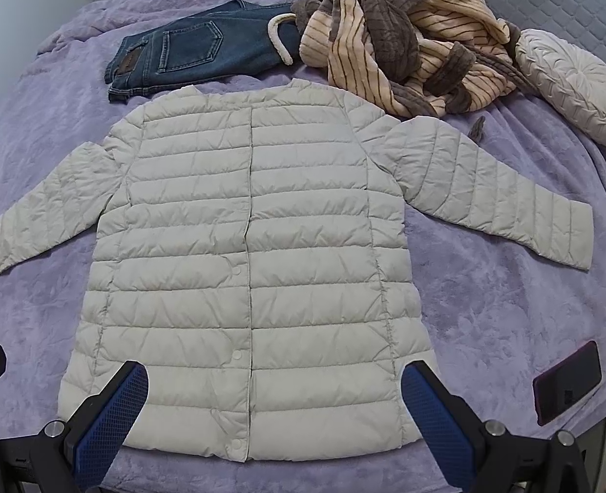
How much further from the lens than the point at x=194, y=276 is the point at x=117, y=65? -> ~198 millimeters
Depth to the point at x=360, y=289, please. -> ~314 millimeters
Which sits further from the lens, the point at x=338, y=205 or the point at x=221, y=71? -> The point at x=221, y=71
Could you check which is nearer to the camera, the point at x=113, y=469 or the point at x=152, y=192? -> The point at x=113, y=469
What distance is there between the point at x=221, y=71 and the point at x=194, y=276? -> ~421 millimeters
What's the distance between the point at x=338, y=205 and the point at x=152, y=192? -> ~245 millimeters
